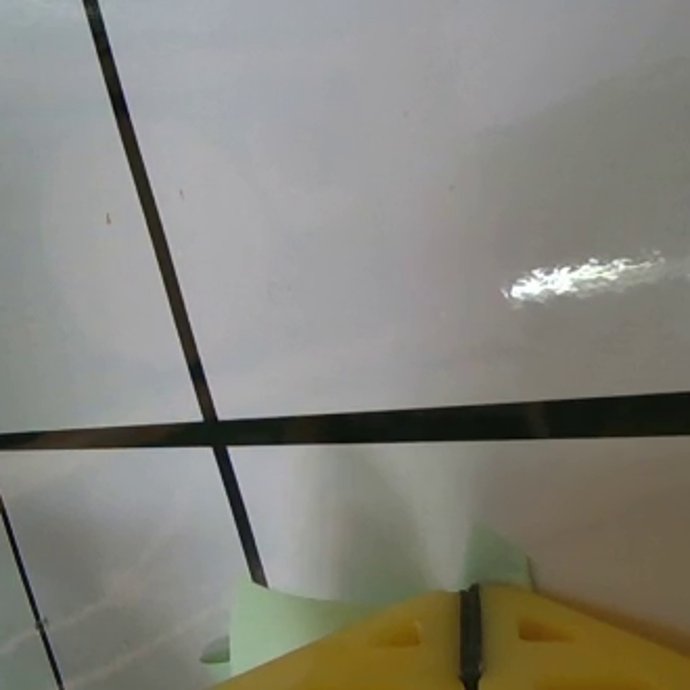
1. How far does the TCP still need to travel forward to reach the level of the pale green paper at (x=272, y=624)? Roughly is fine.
0.02 metres more.
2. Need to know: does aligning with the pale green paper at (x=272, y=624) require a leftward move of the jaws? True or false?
true
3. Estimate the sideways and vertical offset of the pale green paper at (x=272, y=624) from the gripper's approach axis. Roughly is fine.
You'd move 0.03 metres left and 0.02 metres down.
